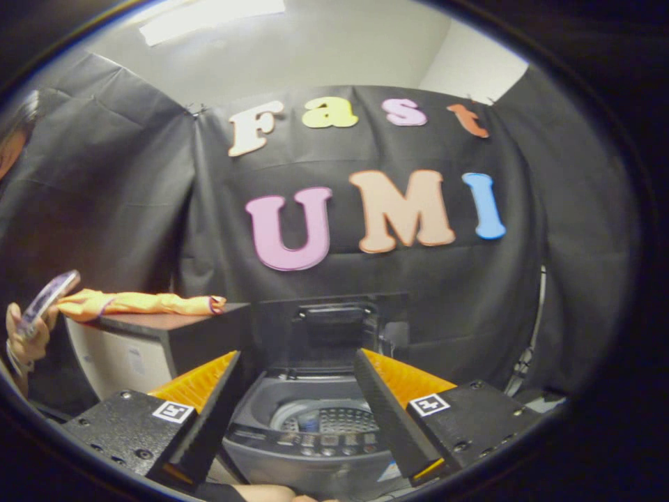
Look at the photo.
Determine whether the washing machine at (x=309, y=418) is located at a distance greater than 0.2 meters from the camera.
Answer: yes
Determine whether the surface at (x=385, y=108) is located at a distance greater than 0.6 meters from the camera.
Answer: yes
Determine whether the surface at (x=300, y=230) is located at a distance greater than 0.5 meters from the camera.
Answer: yes
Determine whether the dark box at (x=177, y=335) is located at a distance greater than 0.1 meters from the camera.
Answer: yes
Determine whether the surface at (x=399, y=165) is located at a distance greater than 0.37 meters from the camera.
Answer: yes
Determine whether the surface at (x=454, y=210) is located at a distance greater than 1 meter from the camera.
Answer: no
